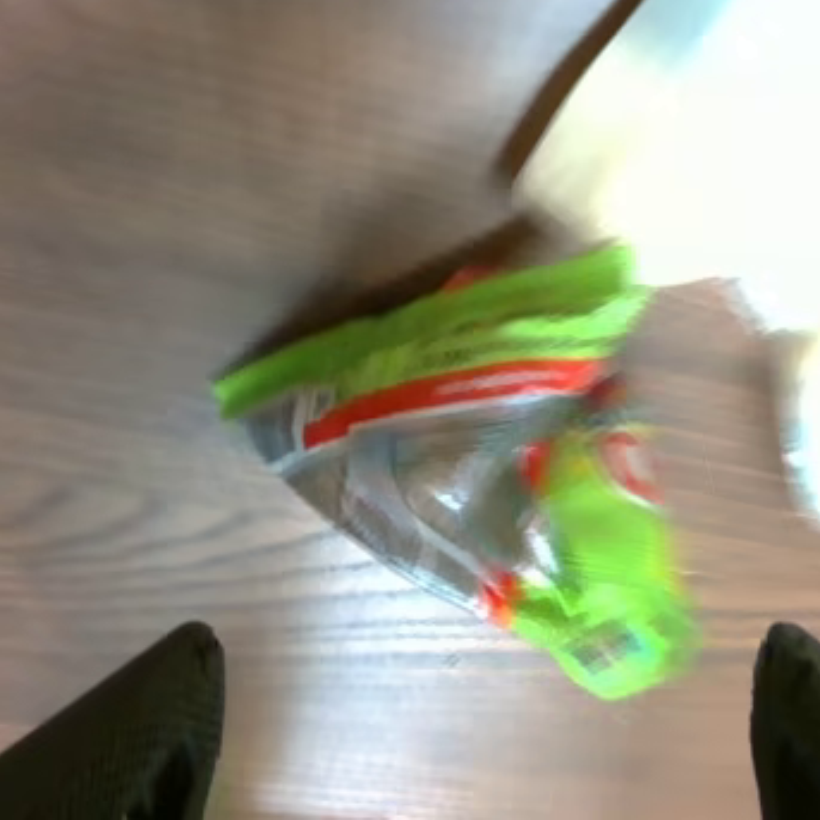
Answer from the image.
Distance from the fingertips to the green packet @ (x=402, y=412): 12 cm.
